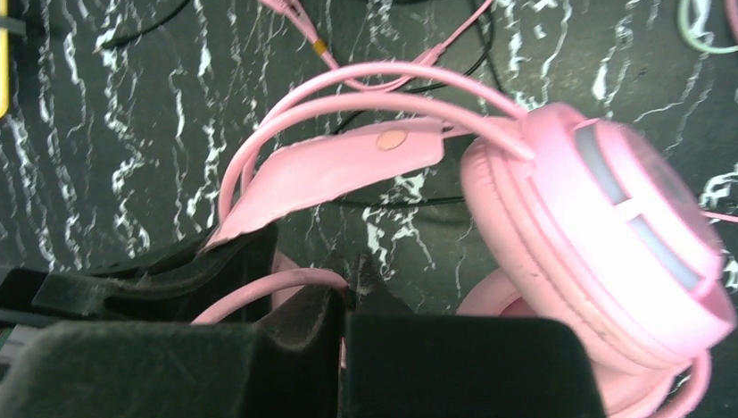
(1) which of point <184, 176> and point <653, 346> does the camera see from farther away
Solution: Point <184, 176>.
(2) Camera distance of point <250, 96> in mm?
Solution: About 395 mm.
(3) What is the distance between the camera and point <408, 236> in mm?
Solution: About 388 mm.
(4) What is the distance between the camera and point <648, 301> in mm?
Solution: About 109 mm.
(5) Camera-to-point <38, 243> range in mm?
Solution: About 538 mm.
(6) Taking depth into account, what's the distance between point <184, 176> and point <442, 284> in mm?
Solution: About 311 mm.
